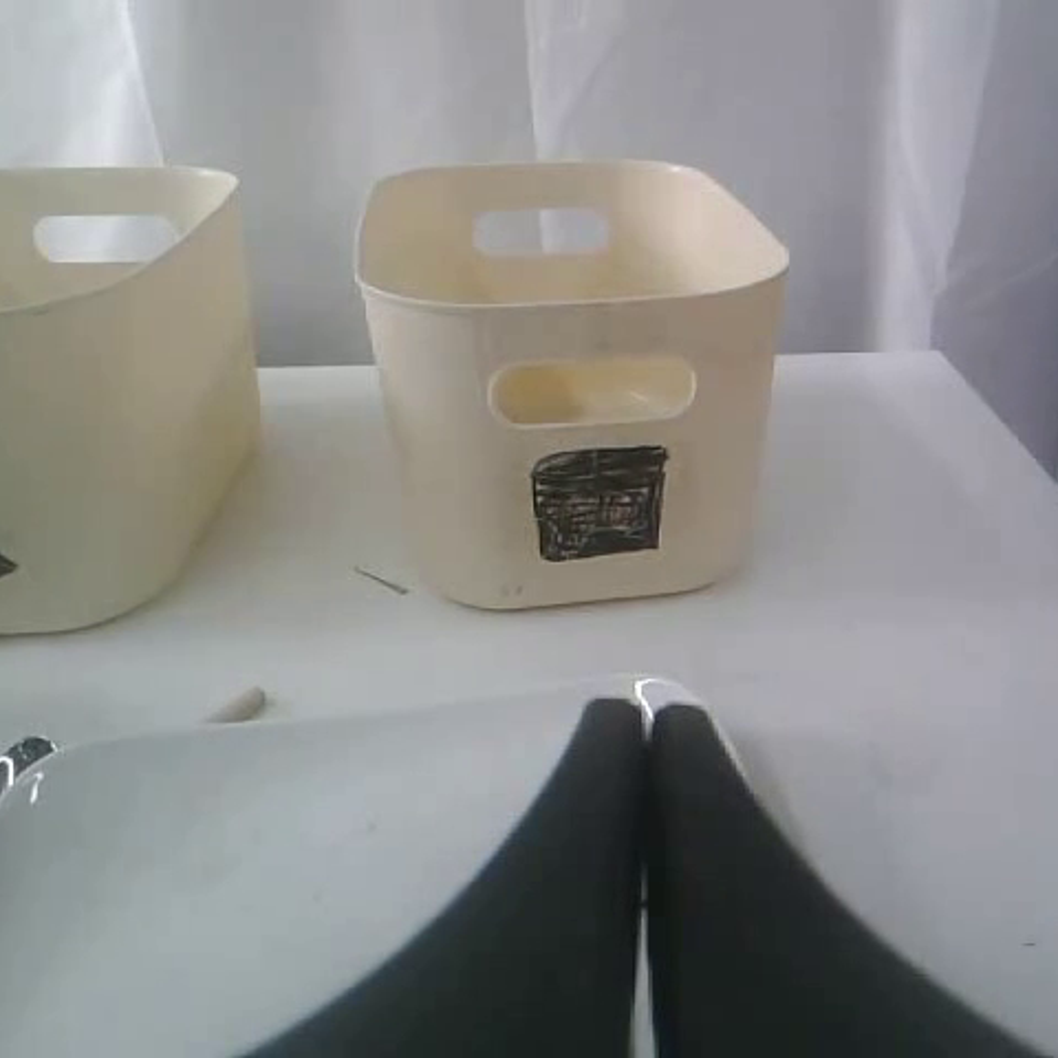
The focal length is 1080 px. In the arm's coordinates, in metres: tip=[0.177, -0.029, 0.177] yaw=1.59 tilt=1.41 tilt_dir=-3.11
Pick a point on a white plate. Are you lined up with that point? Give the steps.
White plate: at (170, 893)
Going straight down, the gripper lands: below the picture
Offset right in the picture ≈ -0.149 m
Offset up in the picture ≈ 0.140 m
Picture right, in the arm's axes = (cos(yaw), sin(yaw)) = (cos(1.59), sin(1.59)) = (-0.019, 1.000)
Picture up, in the arm's axes = (-sin(yaw), cos(yaw)) = (-1.000, -0.019)
Move = offset right * picture right + offset up * picture up = -0.149 * (-0.019, 1.000) + 0.140 * (-1.000, -0.019) = (-0.137, -0.152) m
Goal = tip + move = (0.177, -0.029) + (-0.137, -0.152) = (0.040, -0.181) m
Distance to move = sqrt((-0.137)^2 + (-0.152)^2) = 0.205 m
Lined up (within 0.02 m)? 0.205 >= 0.02, so no
